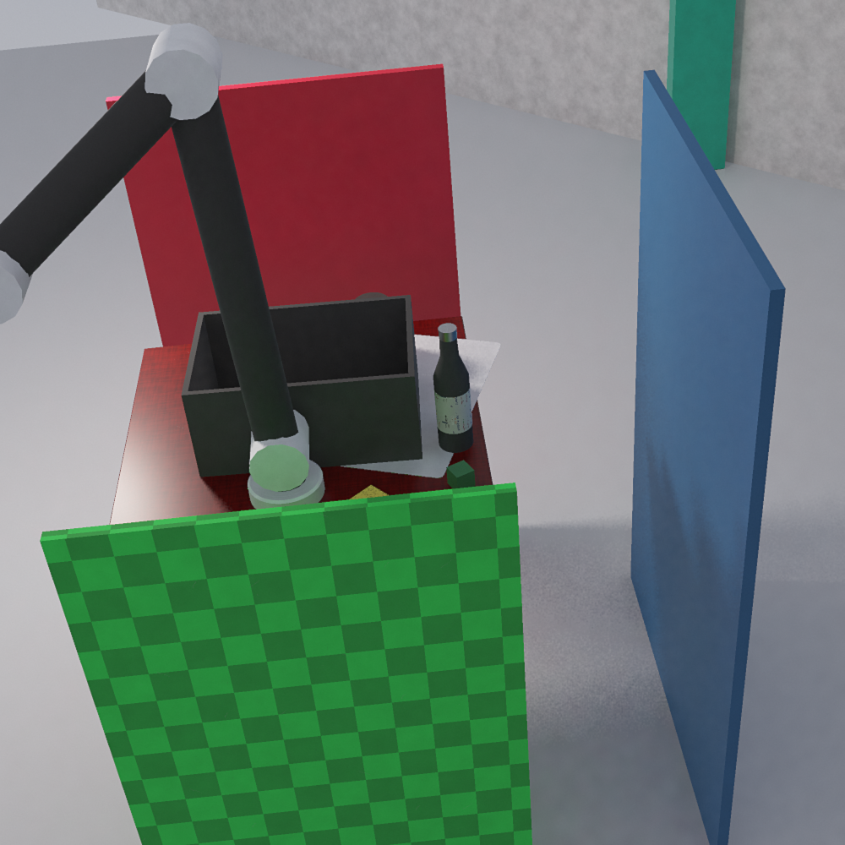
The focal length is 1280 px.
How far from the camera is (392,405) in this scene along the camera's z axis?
210.0cm

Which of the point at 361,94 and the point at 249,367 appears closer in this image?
the point at 249,367

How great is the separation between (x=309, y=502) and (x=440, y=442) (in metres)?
0.258

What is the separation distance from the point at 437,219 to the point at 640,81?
2443 millimetres

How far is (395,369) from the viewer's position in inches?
92.87

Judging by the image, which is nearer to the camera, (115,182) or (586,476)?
(115,182)

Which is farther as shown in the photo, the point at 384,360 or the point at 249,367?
the point at 384,360

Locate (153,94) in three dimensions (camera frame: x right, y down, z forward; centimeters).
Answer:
(-34.8, -42.4, 165.3)

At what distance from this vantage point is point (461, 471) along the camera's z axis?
6.826 ft

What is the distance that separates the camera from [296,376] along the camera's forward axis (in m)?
2.361

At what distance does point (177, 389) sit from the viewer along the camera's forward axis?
7.875 feet

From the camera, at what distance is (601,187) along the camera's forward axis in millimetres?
4638

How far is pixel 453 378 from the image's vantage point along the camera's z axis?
2090 millimetres

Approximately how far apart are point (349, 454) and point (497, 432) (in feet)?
4.509

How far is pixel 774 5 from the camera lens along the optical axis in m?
4.298

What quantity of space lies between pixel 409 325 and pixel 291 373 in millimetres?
283

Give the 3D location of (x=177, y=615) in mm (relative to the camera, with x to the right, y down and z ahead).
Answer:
(-351, 277, 1835)
